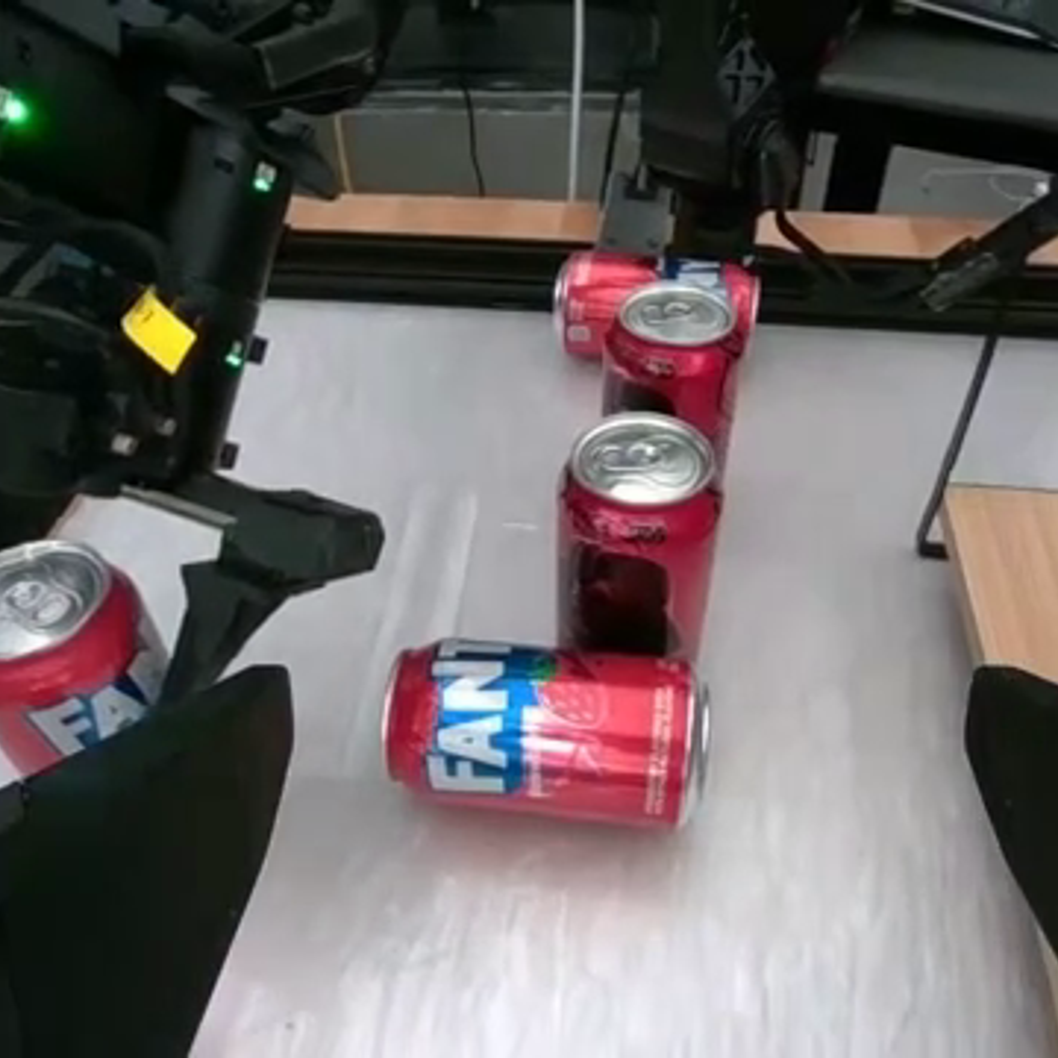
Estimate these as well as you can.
What's the physical length of the red can at [530, 730]? Measure in cm. -> 11.9
What's the grasp width for the red can at [530, 730]? Measure in cm. -> 6.2
